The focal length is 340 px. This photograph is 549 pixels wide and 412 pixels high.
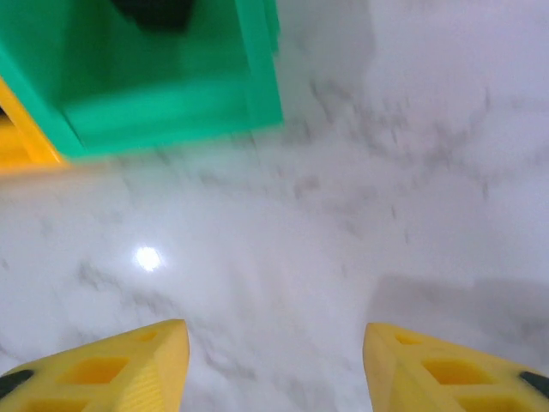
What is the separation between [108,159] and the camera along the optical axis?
212 millimetres

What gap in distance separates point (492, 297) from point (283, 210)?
0.373ft

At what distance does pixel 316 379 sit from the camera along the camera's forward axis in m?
0.176

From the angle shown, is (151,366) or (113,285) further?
(113,285)

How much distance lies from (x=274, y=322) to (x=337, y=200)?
0.244 ft

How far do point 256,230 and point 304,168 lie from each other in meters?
0.044

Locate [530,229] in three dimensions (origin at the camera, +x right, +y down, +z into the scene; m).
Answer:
(0.127, 0.010, 0.165)

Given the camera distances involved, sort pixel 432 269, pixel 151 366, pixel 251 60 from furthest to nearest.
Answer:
pixel 432 269
pixel 251 60
pixel 151 366

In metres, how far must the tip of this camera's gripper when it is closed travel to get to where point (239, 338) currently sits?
0.101

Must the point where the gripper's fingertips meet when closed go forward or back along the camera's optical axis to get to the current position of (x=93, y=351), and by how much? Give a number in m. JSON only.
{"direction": "back", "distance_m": 0.021}

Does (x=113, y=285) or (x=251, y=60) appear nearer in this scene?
(x=251, y=60)

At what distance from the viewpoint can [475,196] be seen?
0.171m

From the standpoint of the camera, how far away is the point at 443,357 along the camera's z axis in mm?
70

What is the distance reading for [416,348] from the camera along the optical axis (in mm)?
73

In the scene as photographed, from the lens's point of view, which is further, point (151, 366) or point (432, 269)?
point (432, 269)

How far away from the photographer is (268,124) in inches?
6.43

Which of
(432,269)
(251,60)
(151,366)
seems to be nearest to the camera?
(151,366)

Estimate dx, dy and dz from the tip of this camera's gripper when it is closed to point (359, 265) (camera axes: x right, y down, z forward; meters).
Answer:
(0.045, -0.006, 0.085)

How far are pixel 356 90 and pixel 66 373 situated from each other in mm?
180

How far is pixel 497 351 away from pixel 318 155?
132mm

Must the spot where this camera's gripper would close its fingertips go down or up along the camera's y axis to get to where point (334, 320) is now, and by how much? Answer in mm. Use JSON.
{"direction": "down", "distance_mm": 23}

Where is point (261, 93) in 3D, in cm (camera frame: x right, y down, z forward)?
(-0.6, -5.1, 15.1)

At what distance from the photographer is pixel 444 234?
0.172 meters

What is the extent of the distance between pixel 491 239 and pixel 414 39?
11.5 cm

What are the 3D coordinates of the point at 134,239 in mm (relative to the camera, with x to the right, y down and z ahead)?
(-85, 18, 204)

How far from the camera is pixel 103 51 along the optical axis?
0.690 feet

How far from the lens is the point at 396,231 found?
177 millimetres
